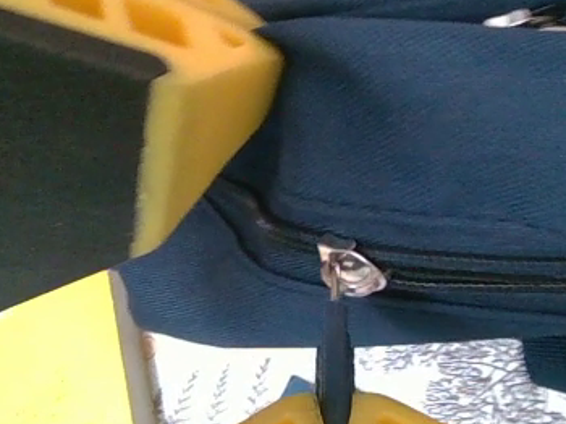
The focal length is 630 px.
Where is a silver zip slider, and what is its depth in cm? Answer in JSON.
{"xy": [350, 274], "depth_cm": 11.3}
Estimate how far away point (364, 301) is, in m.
0.12
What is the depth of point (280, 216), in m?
0.12
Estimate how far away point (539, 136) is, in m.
0.10
